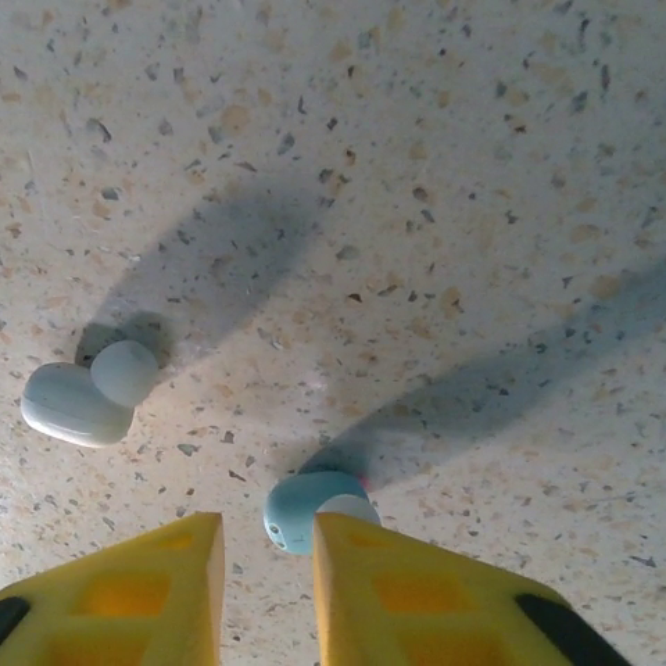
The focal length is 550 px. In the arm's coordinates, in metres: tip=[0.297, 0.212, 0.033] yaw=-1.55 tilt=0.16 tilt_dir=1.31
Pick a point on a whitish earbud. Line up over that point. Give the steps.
Whitish earbud: at (85, 396)
Going straight down, the gripper lands at: (282, 471)
Error right in the image: about -0.035 m
Error up in the image: about 0.020 m
Image right, in the arm's axes = (cos(yaw), sin(yaw)) = (cos(-1.55), sin(-1.55)) = (0.021, -1.000)
Image up, in the arm's axes = (-sin(yaw), cos(yaw)) = (1.000, 0.021)
Move = error right * image right + error up * image up = -0.035 * (0.021, -1.000) + 0.020 * (1.000, 0.021) = (0.019, 0.035) m
New position = tip + move = (0.297, 0.212) + (0.019, 0.035) = (0.316, 0.247) m
Distance to move = sqrt(0.019^2 + 0.035^2) = 0.040 m
Already lined up (within 0.02 m)? 0.040 >= 0.02, so no
